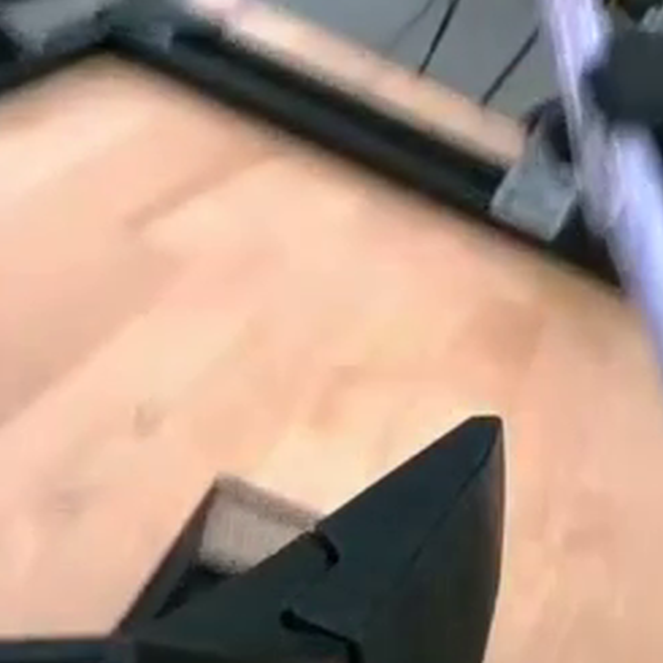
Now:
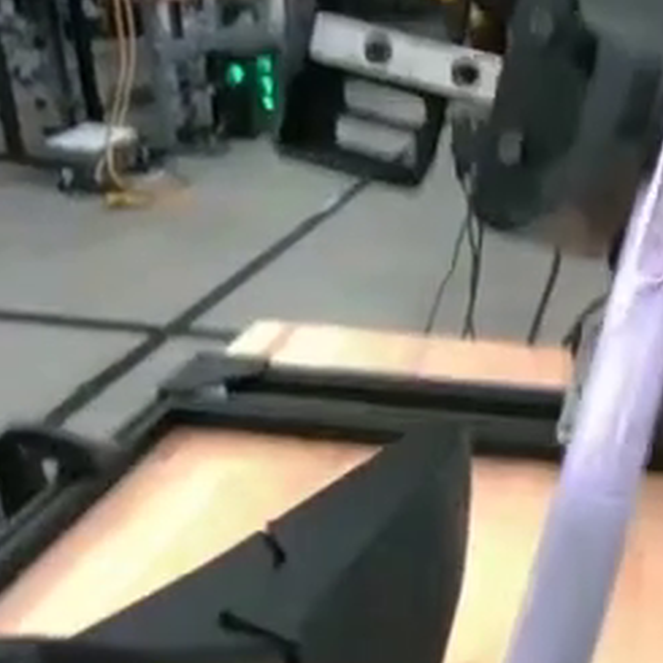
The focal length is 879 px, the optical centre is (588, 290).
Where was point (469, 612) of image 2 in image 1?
[360, 325]
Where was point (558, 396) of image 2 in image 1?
[503, 166]
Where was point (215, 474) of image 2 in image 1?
[138, 109]
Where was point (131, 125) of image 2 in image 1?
out of view
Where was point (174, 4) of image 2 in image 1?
out of view
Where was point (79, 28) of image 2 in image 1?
out of view
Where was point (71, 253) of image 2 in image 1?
out of view
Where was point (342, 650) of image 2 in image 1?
on the gripper
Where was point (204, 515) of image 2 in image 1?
[118, 146]
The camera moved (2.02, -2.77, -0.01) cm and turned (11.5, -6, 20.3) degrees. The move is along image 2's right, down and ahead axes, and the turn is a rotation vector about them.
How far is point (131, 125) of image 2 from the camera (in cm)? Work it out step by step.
In image 1: out of view, so can't triangulate
Depth ≈ 442.7 cm
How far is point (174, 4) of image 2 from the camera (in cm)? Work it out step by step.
In image 1: out of view, so can't triangulate
Depth ≈ 462.6 cm
